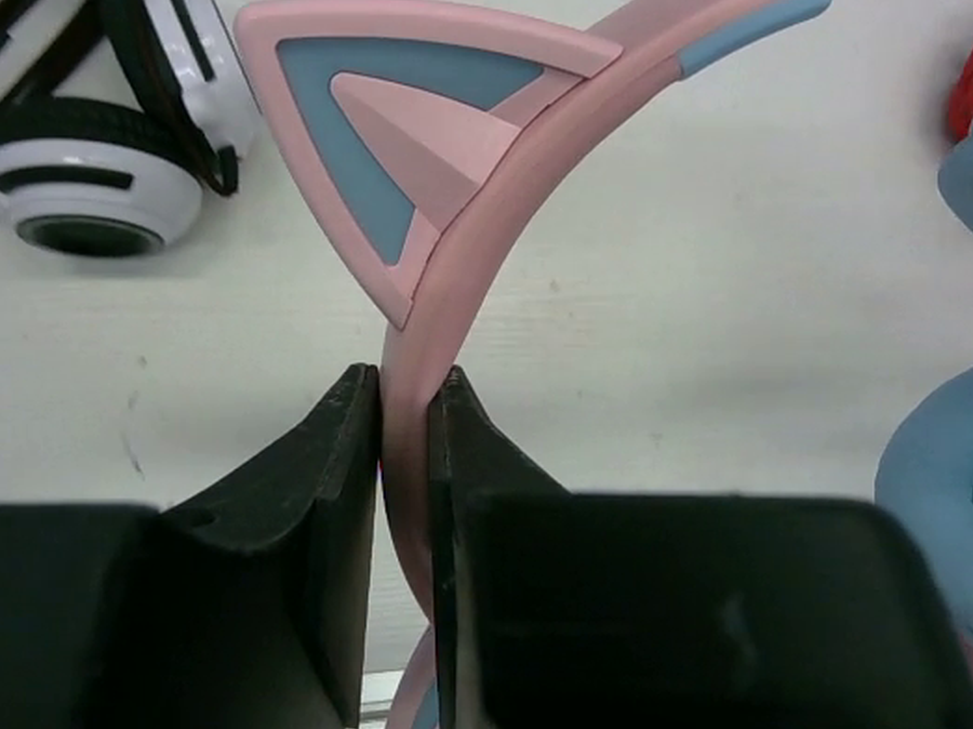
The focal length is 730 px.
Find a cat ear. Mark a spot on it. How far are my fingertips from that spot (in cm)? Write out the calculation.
Where the fingertips would meet: pixel (404, 379), depth ≈ 14.9 cm
Cat ear: pixel (393, 99), depth ≈ 10.7 cm
Forward = object depth - fingertip depth = 10.7 - 14.9 = -4.2 cm
Right of the fingertips ≈ 0.0 cm
Down from the fingertips ≈ -4.6 cm
Total distance = √(forward² + right² + down²) = √((-4.2)² + 0.0² + (-4.6)²) = 6.2 cm
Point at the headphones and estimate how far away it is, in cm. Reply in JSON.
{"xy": [86, 177], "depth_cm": 31.4}
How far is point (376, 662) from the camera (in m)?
0.39
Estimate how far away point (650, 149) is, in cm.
47.1
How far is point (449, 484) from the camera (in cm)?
8.4
